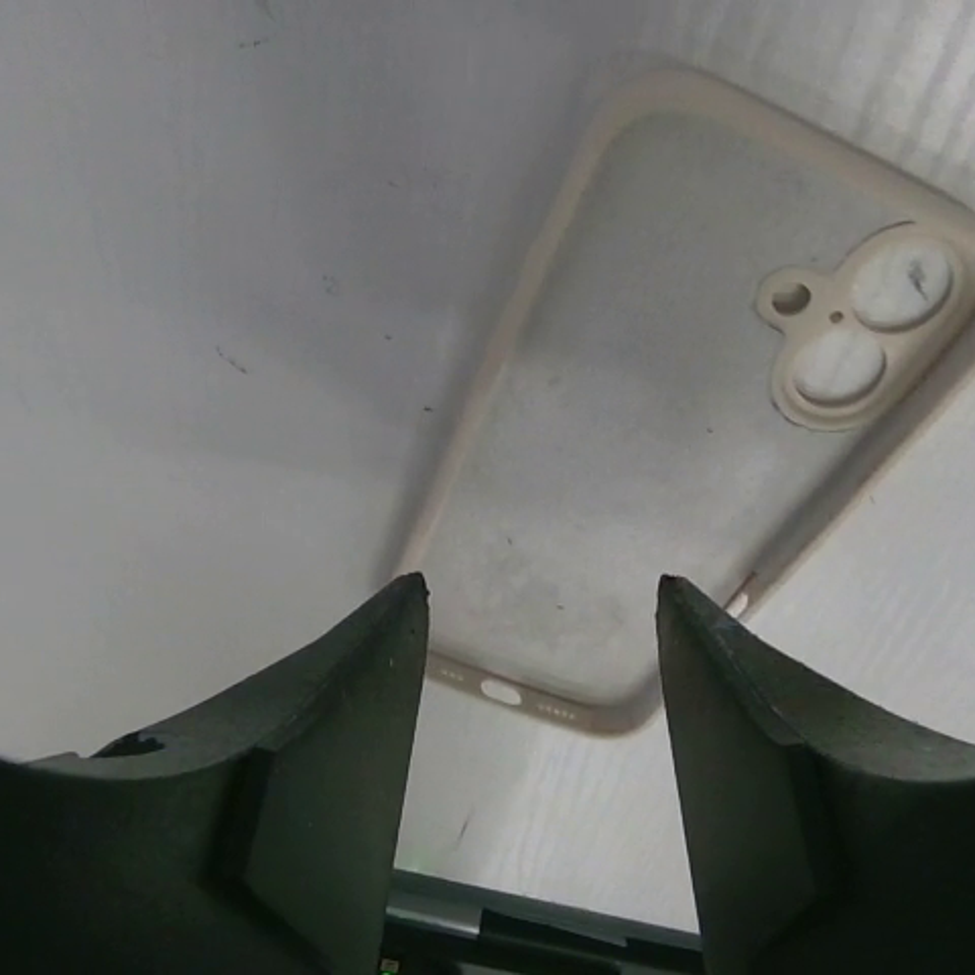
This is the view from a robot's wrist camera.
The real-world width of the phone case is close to 8.0 cm.
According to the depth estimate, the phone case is 13.8 cm from the camera.
